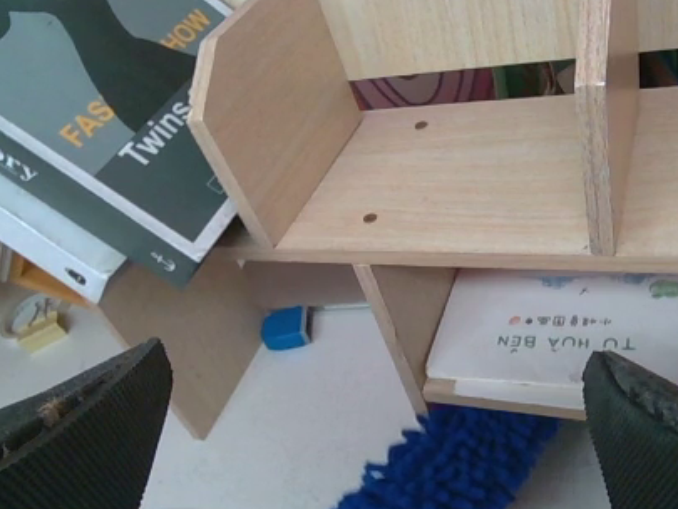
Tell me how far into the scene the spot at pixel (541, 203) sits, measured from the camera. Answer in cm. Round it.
34 centimetres
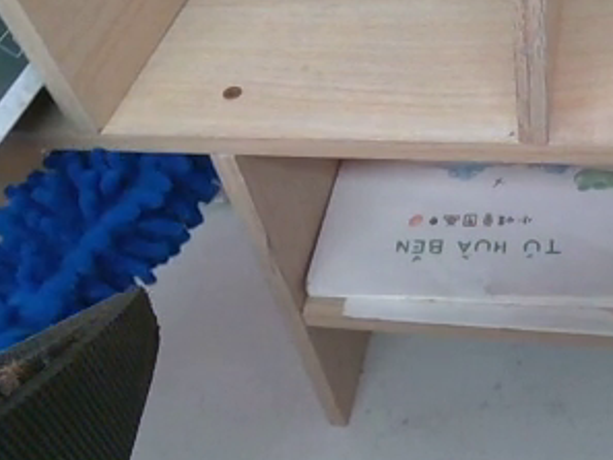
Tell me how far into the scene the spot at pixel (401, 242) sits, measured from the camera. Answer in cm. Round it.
43 centimetres
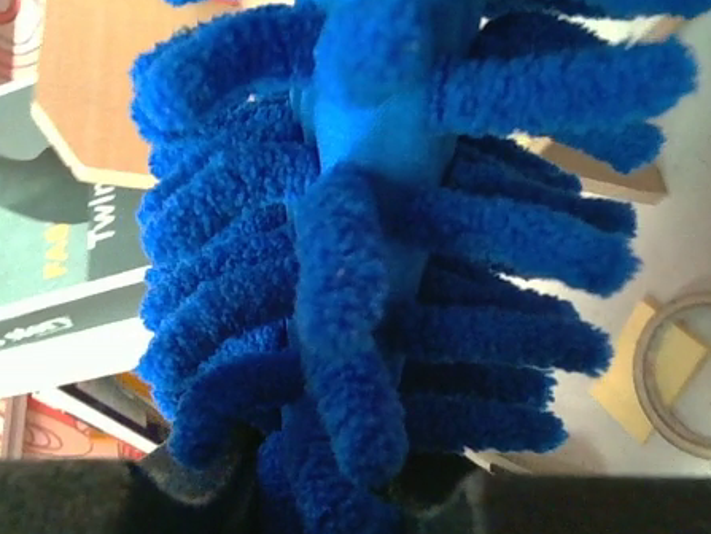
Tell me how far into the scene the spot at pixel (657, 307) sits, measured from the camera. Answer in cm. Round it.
40 centimetres
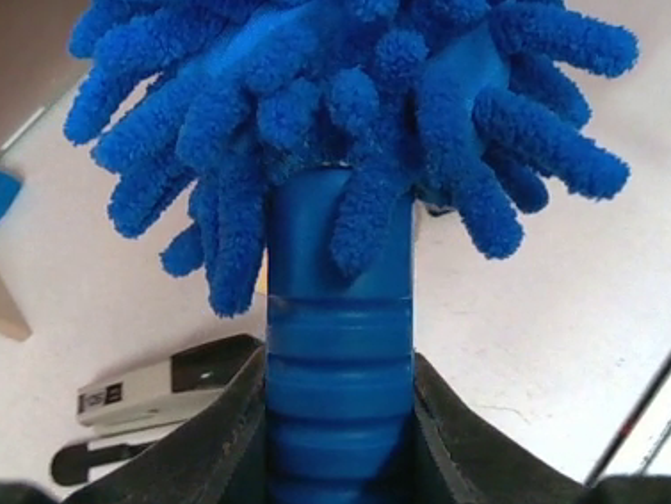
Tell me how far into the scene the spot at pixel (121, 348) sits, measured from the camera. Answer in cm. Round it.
51 centimetres
